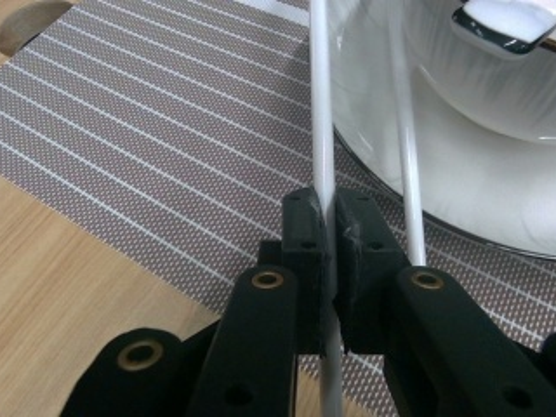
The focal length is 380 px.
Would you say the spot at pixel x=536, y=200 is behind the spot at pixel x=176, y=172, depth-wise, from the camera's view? no
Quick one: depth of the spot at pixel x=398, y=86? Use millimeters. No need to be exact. 160
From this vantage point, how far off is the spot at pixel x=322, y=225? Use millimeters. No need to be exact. 97
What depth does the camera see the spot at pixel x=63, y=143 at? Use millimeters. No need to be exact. 182
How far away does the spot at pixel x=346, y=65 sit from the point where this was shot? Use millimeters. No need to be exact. 164
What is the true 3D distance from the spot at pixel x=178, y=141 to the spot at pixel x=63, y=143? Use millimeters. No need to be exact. 56
